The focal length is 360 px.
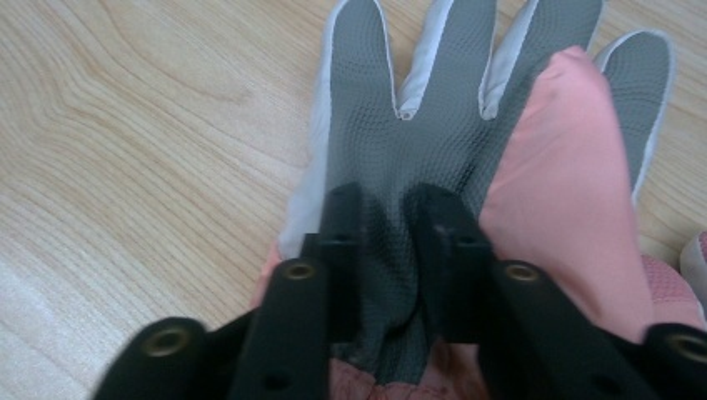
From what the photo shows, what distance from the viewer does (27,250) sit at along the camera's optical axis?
0.380ft

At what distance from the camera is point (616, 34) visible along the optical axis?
6.58 inches

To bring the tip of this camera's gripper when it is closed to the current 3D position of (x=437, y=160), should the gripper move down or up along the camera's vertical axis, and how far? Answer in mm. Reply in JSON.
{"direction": "up", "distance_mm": 18}

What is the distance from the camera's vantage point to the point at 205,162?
131 mm

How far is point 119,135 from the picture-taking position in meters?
0.132

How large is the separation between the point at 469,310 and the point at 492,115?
66 millimetres

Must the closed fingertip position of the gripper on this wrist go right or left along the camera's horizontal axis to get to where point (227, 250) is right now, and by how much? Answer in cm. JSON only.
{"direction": "left", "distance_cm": 5.0}

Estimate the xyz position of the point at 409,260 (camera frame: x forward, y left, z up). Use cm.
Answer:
(9.9, -1.5, -1.7)

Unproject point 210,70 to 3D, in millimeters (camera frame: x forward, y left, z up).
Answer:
(146, 57, 52)

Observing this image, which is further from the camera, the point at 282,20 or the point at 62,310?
the point at 282,20

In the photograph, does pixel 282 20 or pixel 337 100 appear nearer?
pixel 337 100

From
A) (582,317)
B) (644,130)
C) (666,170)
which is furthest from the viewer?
(666,170)

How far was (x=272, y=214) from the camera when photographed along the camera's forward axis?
125mm

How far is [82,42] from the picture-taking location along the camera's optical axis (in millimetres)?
146

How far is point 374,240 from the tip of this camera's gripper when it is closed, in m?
0.014

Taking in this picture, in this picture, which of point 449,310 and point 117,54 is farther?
point 117,54

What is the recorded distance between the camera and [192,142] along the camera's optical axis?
5.25 inches

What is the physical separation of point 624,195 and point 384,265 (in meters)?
0.062

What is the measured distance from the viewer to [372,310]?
9.2 centimetres

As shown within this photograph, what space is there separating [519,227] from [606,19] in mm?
142

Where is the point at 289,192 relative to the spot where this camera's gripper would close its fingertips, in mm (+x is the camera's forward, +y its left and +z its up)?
(16, 31, 9)

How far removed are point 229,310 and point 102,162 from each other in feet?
0.235

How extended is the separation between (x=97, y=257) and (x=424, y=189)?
0.347 feet

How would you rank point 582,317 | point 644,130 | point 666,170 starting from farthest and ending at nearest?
point 666,170 → point 644,130 → point 582,317

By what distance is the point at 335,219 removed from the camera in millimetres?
81

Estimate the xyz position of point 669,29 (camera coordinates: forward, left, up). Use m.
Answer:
(0.170, -0.149, 0.081)

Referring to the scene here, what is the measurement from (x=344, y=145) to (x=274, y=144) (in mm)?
41
